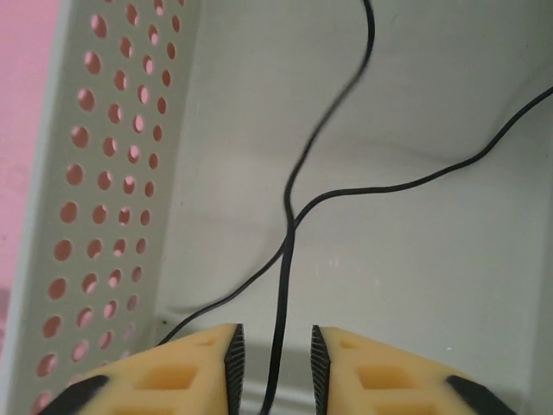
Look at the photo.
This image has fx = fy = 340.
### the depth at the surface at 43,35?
8.8 inches

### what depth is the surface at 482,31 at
6.5 inches

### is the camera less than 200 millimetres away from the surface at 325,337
yes

